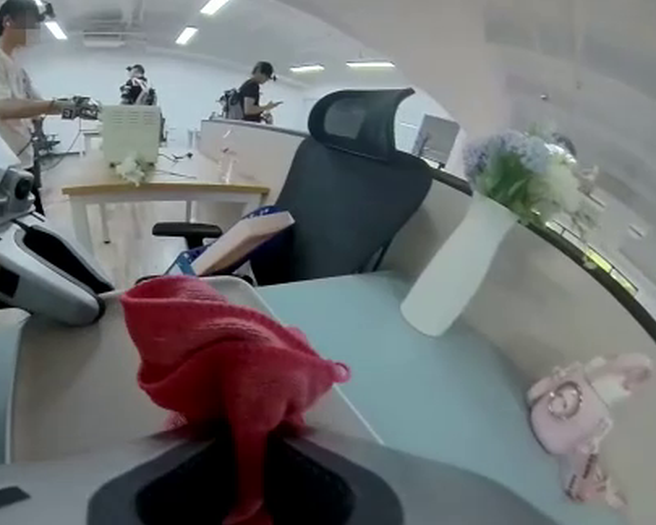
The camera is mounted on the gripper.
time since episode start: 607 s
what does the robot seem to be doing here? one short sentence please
it seems to be picking up or moving a red cloth.
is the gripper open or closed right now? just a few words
closed on something
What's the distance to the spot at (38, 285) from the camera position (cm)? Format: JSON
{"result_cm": 8.1}
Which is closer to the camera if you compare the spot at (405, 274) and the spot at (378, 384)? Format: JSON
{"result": "spot at (378, 384)"}
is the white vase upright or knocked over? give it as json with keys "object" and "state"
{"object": "white vase", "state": "upright"}
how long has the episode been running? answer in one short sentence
it's been running for 607 seconds.
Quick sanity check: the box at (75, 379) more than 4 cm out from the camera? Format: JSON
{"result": true}
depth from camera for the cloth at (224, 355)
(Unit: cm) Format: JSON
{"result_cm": 8.2}
